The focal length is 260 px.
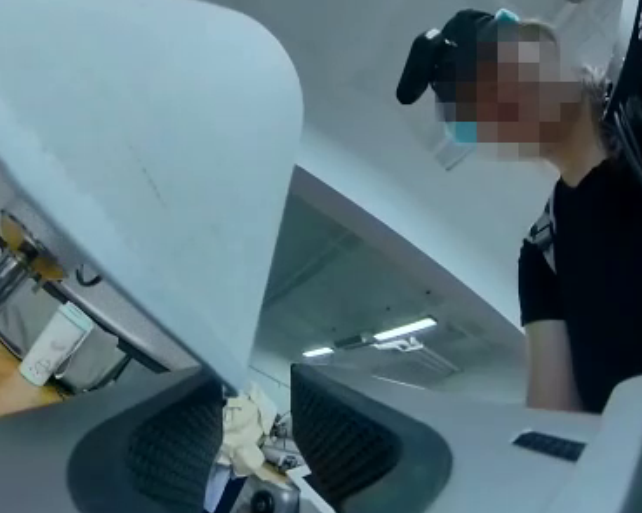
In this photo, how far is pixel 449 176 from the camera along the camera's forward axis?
2343mm

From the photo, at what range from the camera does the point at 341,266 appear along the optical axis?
12.244 ft

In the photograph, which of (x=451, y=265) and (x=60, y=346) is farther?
(x=451, y=265)

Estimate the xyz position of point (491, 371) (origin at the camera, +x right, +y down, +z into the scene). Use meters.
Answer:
(2.658, 1.763, 3.699)

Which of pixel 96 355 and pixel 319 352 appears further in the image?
pixel 319 352

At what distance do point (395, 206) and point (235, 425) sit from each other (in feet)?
5.00

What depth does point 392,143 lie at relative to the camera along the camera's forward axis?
83.26 inches

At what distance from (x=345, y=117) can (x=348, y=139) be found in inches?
11.36

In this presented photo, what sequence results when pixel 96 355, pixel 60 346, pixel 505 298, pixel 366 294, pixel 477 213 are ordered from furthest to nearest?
pixel 366 294 → pixel 477 213 → pixel 505 298 → pixel 96 355 → pixel 60 346

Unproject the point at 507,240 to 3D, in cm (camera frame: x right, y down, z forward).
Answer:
(185.1, -12.7, 242.4)

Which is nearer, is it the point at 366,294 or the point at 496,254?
the point at 496,254

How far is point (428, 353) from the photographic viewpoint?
14.217 ft

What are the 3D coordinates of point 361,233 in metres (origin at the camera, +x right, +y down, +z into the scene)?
(0.252, -0.139, 1.655)

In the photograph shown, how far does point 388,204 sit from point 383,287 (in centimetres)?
228.4

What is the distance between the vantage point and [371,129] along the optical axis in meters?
2.06

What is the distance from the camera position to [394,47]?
6.134 feet

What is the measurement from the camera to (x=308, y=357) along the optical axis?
17.824 ft

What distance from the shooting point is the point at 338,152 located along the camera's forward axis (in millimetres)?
1702

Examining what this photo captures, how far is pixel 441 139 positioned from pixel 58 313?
281.3 centimetres

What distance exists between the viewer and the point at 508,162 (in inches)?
83.26

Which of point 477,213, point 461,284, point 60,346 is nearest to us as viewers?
point 60,346

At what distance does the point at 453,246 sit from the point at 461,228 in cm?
30.9

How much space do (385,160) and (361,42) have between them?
44.18 inches
